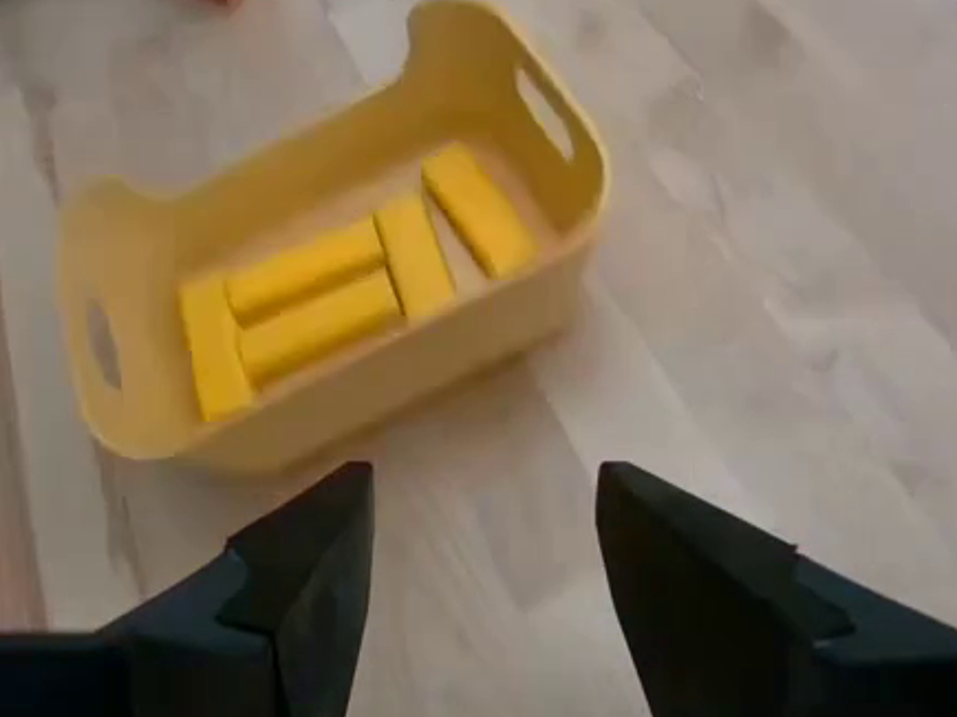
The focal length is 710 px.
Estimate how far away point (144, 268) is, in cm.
32.2
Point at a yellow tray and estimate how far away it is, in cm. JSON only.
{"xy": [144, 241], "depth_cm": 32.0}
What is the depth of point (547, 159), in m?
0.290
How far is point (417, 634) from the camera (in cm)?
26.4
